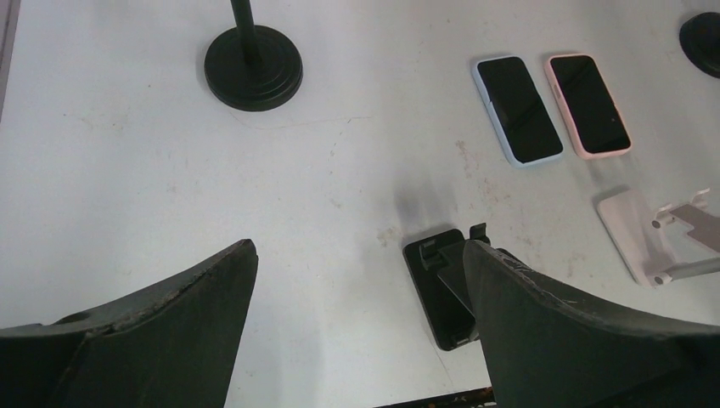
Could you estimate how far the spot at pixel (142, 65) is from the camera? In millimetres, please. 420
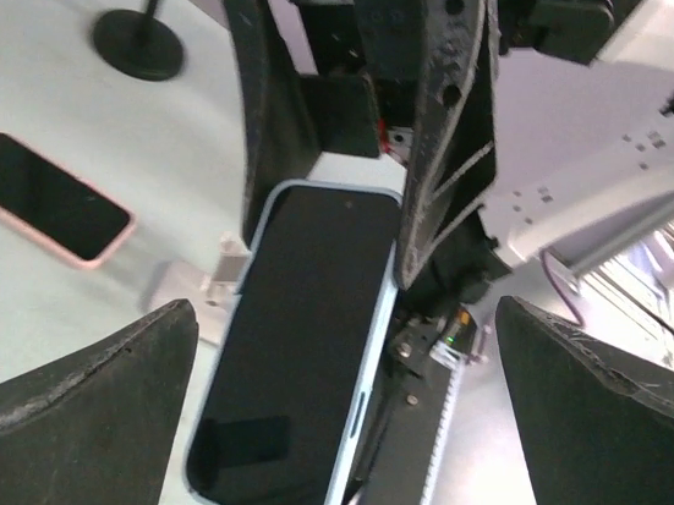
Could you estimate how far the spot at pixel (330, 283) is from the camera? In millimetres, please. 226
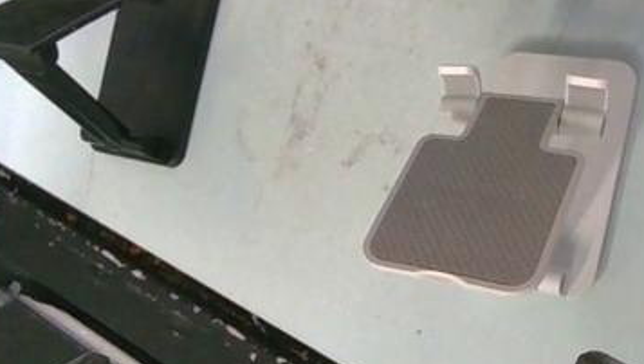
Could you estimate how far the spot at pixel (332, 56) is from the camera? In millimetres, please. 432
